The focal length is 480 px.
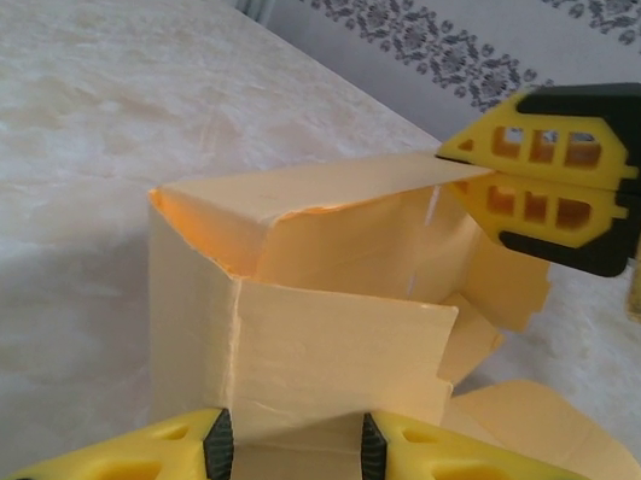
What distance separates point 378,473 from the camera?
0.079m

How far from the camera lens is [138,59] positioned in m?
0.388

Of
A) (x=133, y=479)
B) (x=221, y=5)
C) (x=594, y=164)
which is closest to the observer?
(x=133, y=479)

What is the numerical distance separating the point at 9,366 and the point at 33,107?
182 mm

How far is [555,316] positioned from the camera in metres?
0.361

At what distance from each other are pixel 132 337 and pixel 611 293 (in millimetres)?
424

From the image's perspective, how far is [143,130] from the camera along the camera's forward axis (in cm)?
30.8

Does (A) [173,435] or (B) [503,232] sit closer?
(A) [173,435]

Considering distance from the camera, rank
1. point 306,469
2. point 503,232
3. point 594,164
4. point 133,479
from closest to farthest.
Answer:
point 133,479 < point 306,469 < point 594,164 < point 503,232

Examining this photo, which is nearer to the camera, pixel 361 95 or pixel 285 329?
pixel 285 329

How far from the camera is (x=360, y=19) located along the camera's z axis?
2.148ft

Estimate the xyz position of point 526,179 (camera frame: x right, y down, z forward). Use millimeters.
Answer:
(68, -20, 161)

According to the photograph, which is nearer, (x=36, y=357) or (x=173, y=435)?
(x=173, y=435)

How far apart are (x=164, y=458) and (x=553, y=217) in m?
0.138

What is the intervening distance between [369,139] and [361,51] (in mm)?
247

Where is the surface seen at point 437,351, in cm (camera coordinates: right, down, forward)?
(2.1, 2.0, 8.7)

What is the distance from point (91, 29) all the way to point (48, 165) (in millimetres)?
211

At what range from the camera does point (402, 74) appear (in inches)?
25.64

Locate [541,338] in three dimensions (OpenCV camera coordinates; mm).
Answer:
(150, 67, 328)

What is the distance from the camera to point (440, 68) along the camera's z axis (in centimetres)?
62.6

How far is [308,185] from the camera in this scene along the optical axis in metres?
0.122

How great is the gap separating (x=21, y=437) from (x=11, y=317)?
49 mm

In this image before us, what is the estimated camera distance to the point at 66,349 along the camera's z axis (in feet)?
0.555
